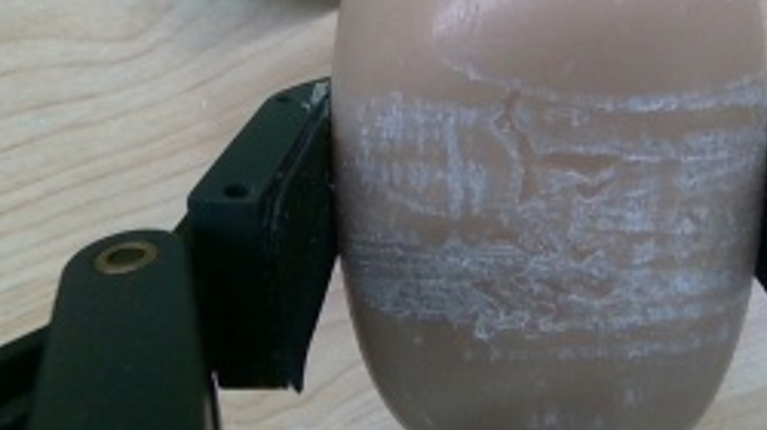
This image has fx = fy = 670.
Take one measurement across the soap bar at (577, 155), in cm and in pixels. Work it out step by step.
Physical span: about 5.4 cm
Edges: (335, 155), (762, 155)
Span in the image = 762 - 335 = 427 px
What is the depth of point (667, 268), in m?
0.080
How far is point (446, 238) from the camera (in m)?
0.081
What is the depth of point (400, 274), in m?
0.084
